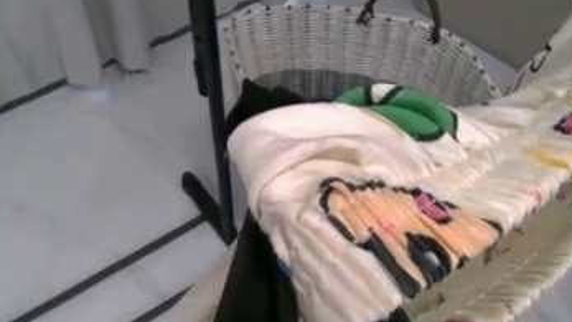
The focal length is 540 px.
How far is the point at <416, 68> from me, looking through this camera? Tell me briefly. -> Relative to the camera, the point at <416, 68> sits at a depth of 1.037 meters.
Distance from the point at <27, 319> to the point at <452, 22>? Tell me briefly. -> Taking depth into account, the point at <452, 22> and the point at <27, 319> are 1.440 meters apart.
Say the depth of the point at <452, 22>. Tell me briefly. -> The point at <452, 22> sits 1.717 meters from the camera.
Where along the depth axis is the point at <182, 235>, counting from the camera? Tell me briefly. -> The point at <182, 235> has a depth from the camera of 1.200 meters.
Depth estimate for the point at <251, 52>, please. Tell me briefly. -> From the viewpoint of this photo, the point at <251, 52> is 1.058 meters away.
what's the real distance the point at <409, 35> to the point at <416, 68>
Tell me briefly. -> As the crow flies, the point at <409, 35> to the point at <416, 68> is 0.069 meters.
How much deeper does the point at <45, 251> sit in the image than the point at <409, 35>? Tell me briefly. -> The difference in camera distance, the point at <45, 251> minus the point at <409, 35>, is 0.162 meters.
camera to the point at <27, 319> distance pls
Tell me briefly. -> From the viewpoint of this photo, the point at <27, 319> is 1.042 meters away.
